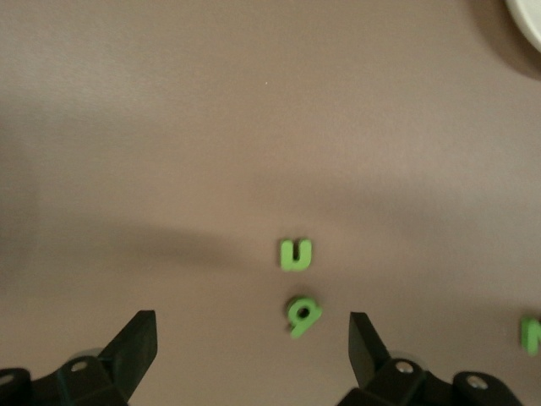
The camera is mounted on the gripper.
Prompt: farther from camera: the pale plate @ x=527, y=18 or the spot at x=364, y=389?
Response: The pale plate @ x=527, y=18 is the farther one.

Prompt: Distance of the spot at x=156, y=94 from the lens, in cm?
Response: 23.0 centimetres from the camera.

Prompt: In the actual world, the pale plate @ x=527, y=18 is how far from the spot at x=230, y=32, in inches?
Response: approx 8.0 inches

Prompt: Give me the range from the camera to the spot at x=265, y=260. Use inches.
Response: Roughly 10.3 inches.

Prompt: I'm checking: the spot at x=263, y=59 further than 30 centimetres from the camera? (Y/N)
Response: N

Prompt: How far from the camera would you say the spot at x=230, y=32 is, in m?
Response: The spot at x=230, y=32 sits about 0.226 metres away.

